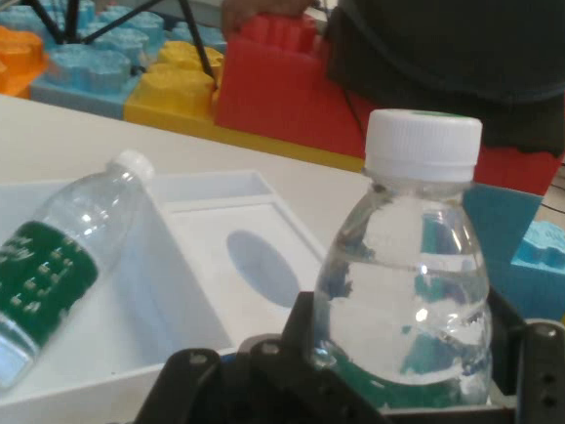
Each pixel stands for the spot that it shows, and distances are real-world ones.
d(the spot at <347, 125>, the spot at <39, 379>) - 0.71 m
depth at the spot at <10, 378> - 0.35 m
farther of the bottle at <416, 273> and the spot at <39, 379> - the spot at <39, 379>
